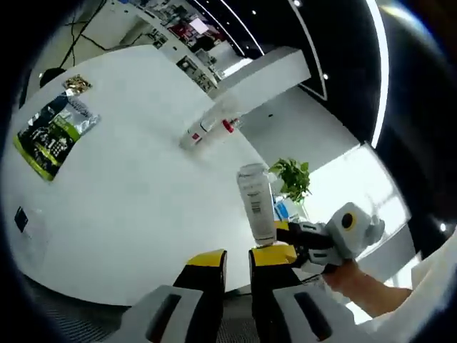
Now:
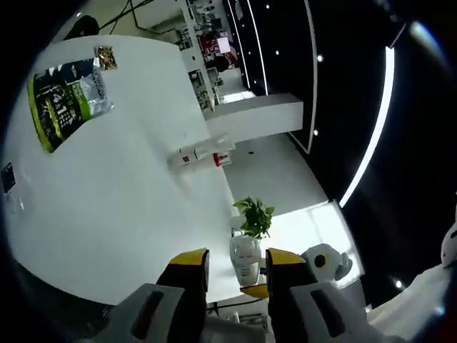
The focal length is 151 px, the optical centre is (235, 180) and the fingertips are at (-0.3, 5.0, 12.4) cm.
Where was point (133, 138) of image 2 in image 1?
[133, 135]
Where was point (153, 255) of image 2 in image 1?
[186, 239]
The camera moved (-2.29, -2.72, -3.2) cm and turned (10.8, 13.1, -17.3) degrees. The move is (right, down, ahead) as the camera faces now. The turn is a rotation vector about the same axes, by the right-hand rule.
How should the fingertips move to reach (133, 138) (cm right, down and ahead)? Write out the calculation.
Match in image 1: (133, 135)
Lens distortion: significant, but it mostly cancels in the depth
With the camera's turn undone = (133, 135) rotated by (-10.8, -13.1, 17.3) degrees = (100, 122)
Parallax in x = 100 − 133 = -33 px
Pixels from centre = 100 − 235 = -135 px
Depth = (focal length × move right − pixels from centre × move ahead) / parallax = (151 × (-2.29) − (-135) × (-3.2)) / (-33) = (-345.79 − 432) / (-33) = -777.79 / (-33) = 23.6 cm
Right of the camera ≈ -19.7 cm
Down from the camera ≈ -8.1 cm
From the fingertips = (right, down, depth) − fingertips = (-19.7, -8.1, 23.6) − (-0.3, 5.0, 12.4) = (-19.4, -13.1, 11.2) cm
If I closed now, would that point be between the fingertips? no
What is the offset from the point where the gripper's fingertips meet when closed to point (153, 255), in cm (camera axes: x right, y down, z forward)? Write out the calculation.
Match in image 1: (186, 239)
Lens distortion: too large to triangulate
Estimated depth ≈ 21.9 cm
Right of the camera ≈ -14.7 cm
Down from the camera ≈ 13.5 cm
From the fingertips = (right, down, depth) − fingertips = (-14.7, 13.5, 21.9) − (-0.3, 5.0, 12.4) = (-14.4, 8.5, 9.5) cm
If I closed now, would that point be between the fingertips? no
